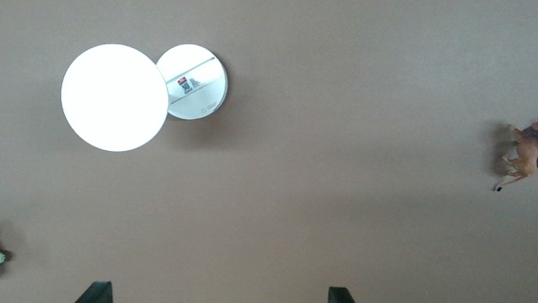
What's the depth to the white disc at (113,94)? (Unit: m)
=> 0.403m from the camera.
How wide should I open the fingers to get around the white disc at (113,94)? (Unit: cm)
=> Looks like 11.5cm.
